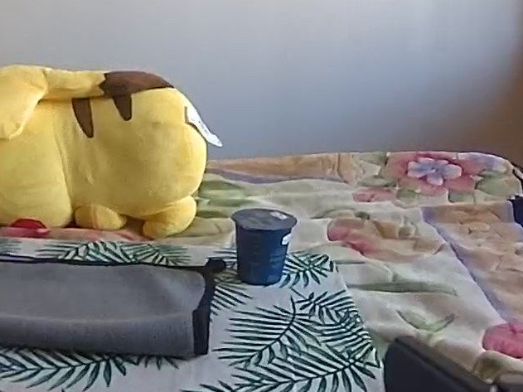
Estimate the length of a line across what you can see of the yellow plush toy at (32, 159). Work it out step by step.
Real size ≈ 21.1 cm
Edge pixels: (31, 219), (35, 66)
Apparent size = √((35 − 31)² + (219 − 66)²) = 153 px
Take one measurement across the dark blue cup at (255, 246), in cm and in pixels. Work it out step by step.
Real size ≈ 5.2 cm
Edge pixels: (236, 246), (288, 246)
Apparent size = 288 − 236 = 52 px
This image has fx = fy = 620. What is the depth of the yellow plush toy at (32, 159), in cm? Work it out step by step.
Distance = focal length × real size ÷ apparent size = 620 × 21.1 ÷ 153 = 85.5 cm
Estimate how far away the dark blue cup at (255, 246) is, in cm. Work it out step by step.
Distance = focal length × real size ÷ apparent size = 620 × 5.2 ÷ 52 = 62.0 cm
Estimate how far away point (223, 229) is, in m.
0.83
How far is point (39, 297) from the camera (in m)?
0.55
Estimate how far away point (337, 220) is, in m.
0.84
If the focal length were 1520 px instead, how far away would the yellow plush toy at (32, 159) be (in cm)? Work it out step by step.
Distance = focal length × real size ÷ apparent size = 1520 × 21.1 ÷ 153 = 209.6 cm
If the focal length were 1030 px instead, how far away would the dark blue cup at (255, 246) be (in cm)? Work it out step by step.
Distance = focal length × real size ÷ apparent size = 1030 × 5.2 ÷ 52 = 103.0 cm
